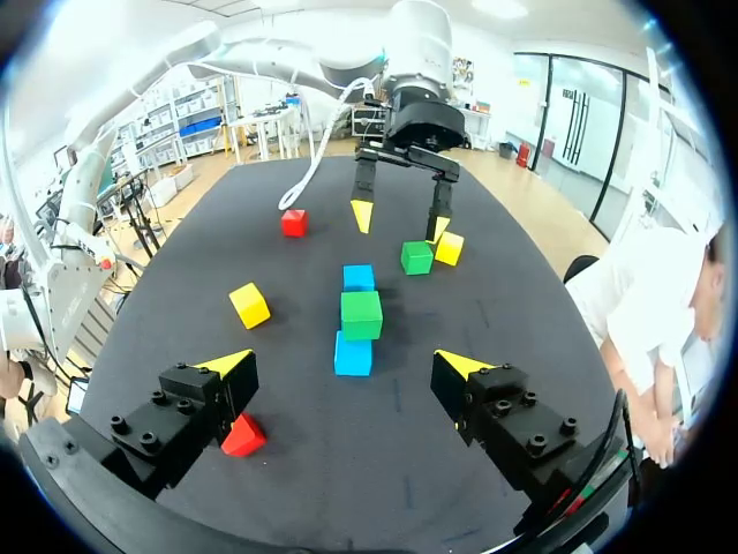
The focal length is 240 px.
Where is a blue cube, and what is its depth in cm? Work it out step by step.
Location: (352, 360)
Edge pixels: (334, 353), (371, 353)
Apparent size = 371 - 334 = 37 px
Actual size ~ 3.0 cm
Distance = focal length * actual size / apparent size = 240 * 3.0 / 37 = 19.5 cm
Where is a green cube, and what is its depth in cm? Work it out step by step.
Location: (360, 306)
Edge pixels: (361, 292), (361, 339)
Apparent size = 339 - 292 = 47 px
Actual size ~ 3.8 cm
Distance = focal length * actual size / apparent size = 240 * 3.8 / 47 = 19.4 cm
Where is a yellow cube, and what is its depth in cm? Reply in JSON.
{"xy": [247, 299], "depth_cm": 22.6}
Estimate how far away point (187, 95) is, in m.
2.70
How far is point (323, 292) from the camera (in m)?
0.28
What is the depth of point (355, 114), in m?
3.18
